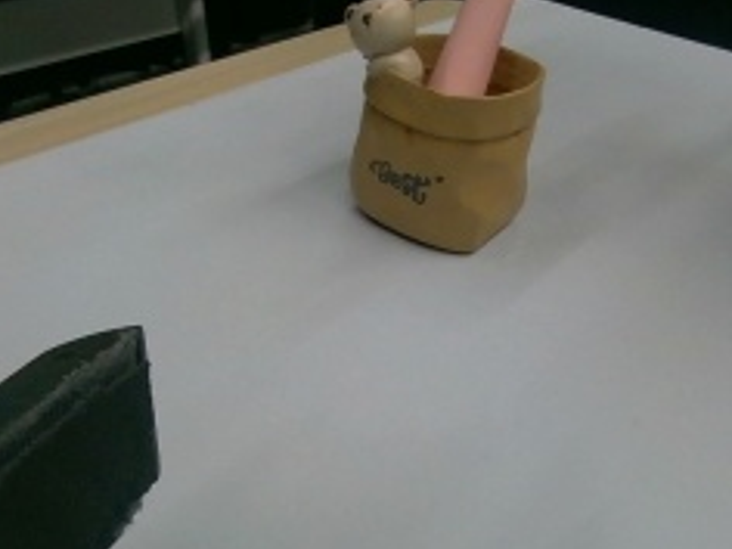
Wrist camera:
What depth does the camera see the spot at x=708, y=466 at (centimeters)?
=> ~22.1 centimeters
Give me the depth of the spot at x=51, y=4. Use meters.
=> ~1.633 meters
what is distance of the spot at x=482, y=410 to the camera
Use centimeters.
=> ~24.1 centimeters
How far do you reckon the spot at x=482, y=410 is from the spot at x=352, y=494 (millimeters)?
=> ~58 millimeters
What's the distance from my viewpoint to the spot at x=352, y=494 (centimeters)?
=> ~21.2 centimeters
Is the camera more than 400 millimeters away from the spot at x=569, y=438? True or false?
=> False
